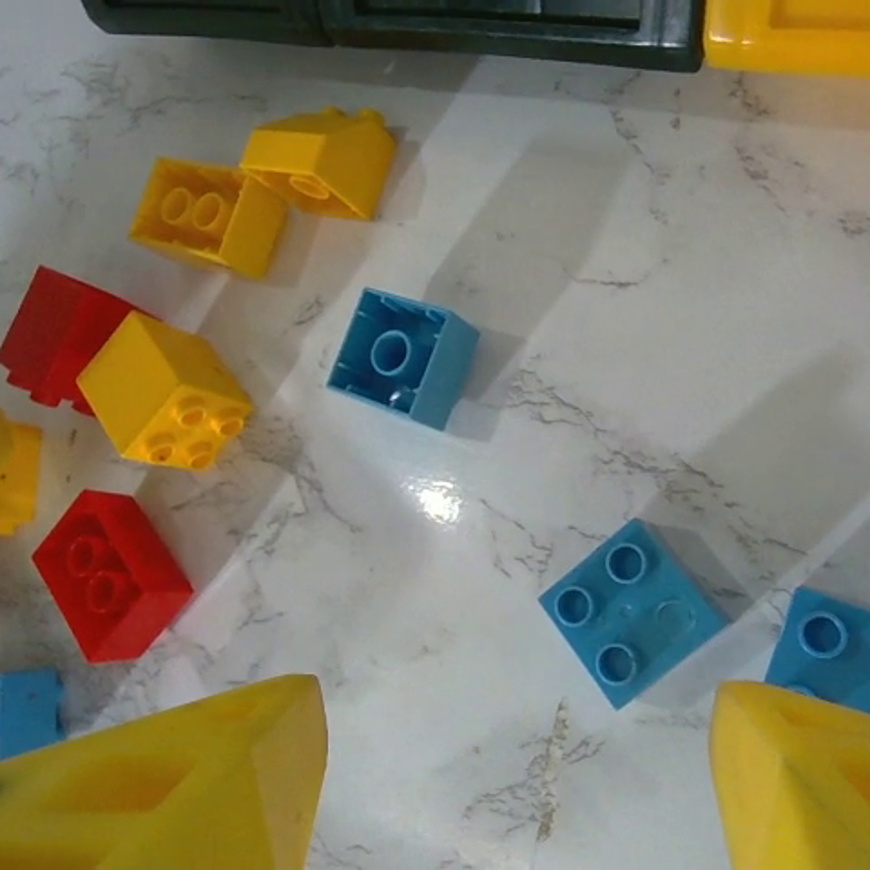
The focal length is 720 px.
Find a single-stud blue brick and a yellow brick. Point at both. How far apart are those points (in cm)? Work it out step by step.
Single-stud blue brick: at (408, 352), depth ≈ 19.9 cm
Yellow brick: at (162, 394), depth ≈ 21.8 cm
Gap in the image plane ≈ 7.9 cm
Depth gap = 21.8 − 19.9 = 1.9 cm
Distance = √(gap in the image plane² + depth gap²) = √(7.9² + 1.9²) = 8.1 cm
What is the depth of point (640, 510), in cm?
18.7
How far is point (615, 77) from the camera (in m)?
0.214
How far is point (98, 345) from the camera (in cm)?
25.3
